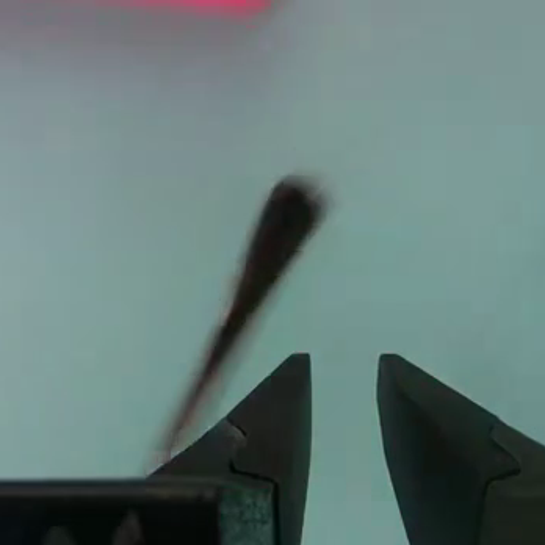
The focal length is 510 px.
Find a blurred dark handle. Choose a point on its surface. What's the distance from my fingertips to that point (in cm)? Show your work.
Where the fingertips would meet: at (347, 375), depth ≈ 11.0 cm
Blurred dark handle: at (263, 268), depth ≈ 16.5 cm
Ahead = object depth - fingertip depth = 16.5 - 11.0 = 5.5 cm
Right of the fingertips ≈ -2.2 cm
Down from the fingertips ≈ -2.5 cm
Distance = √(ahead² + right² + down²) = √(5.5² + (-2.2)² + (-2.5)²) = 6.4 cm
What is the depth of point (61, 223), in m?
0.163
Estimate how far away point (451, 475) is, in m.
0.065
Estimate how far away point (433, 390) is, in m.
0.086
